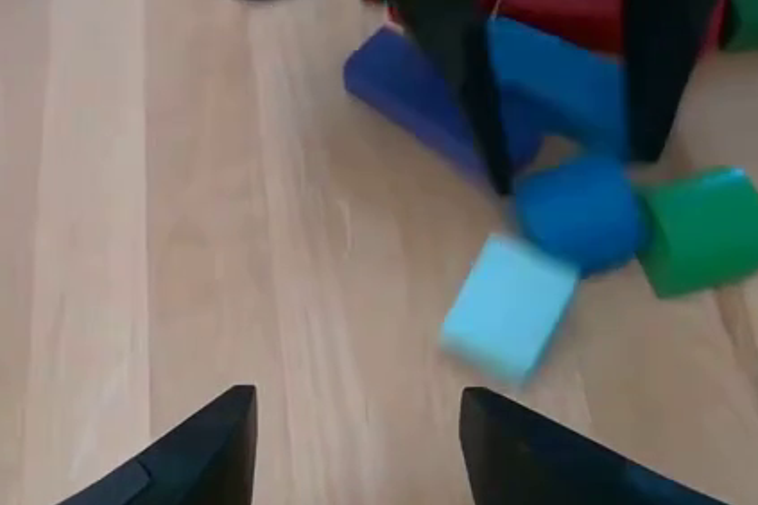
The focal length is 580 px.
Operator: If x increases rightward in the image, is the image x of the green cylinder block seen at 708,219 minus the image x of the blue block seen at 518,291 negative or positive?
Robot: positive
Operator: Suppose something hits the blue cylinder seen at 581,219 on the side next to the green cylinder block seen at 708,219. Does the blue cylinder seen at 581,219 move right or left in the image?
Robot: left
